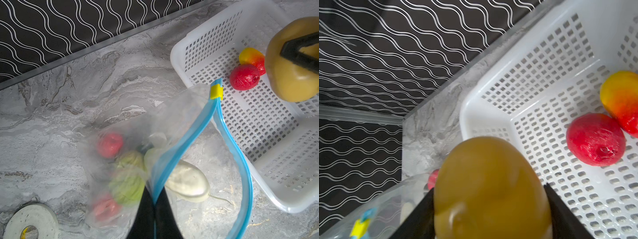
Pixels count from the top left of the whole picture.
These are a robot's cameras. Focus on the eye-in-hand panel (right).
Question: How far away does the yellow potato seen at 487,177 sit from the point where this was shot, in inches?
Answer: ~2.8 in.

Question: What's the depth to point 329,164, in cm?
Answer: ~56.8 cm.

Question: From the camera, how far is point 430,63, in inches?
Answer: ~18.0 in.

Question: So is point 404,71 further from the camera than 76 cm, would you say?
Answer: No.

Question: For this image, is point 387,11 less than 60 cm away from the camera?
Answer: Yes.

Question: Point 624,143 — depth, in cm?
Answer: ~14.8 cm.

